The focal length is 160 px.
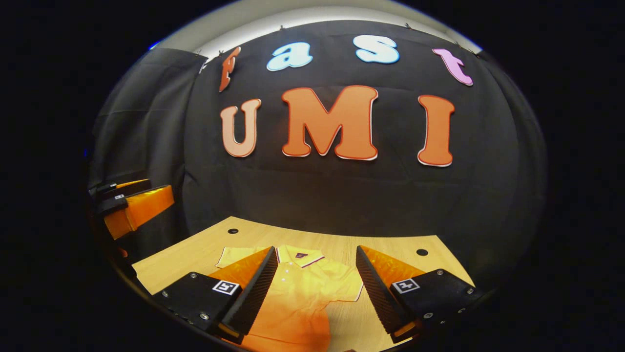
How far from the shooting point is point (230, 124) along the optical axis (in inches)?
24.81

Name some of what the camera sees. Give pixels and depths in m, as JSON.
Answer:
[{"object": "shirt", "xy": [302, 294], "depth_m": 0.294}, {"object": "table", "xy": [390, 249], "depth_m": 0.488}]

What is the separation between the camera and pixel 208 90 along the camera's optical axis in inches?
21.34

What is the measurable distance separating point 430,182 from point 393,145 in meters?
0.224

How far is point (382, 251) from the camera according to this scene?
48.2 centimetres

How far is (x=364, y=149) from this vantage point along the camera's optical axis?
52.1 cm

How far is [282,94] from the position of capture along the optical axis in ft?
1.752

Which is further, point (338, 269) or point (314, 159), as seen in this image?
point (314, 159)

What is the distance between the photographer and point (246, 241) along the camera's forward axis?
0.547m

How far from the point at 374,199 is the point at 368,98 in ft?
1.394

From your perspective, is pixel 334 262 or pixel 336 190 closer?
pixel 334 262

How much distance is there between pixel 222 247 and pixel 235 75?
0.901 metres

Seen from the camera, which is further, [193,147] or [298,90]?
[193,147]

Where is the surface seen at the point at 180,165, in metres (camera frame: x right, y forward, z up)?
(-0.684, 0.587, 0.085)

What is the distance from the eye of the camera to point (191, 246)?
417mm

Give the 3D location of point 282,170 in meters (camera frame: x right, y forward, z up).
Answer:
(-0.128, 0.639, 0.043)

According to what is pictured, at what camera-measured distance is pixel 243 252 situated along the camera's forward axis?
46.6 cm

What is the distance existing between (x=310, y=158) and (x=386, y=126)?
0.309 meters
